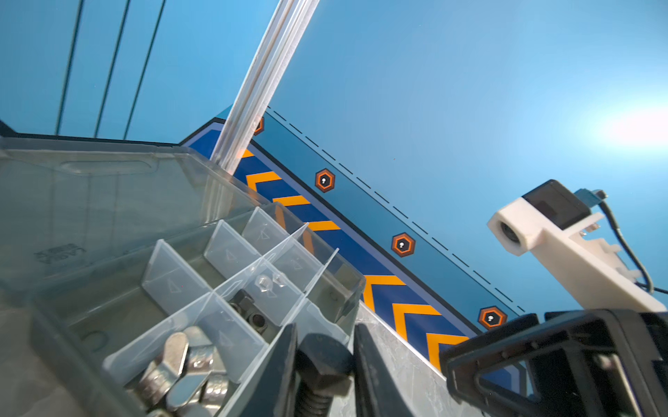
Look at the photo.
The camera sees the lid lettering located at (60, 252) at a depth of 18.1 cm.
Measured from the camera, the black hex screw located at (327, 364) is 7.2 cm away.
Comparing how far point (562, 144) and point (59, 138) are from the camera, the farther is point (562, 144).
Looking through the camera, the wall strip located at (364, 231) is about 47.8 cm away.
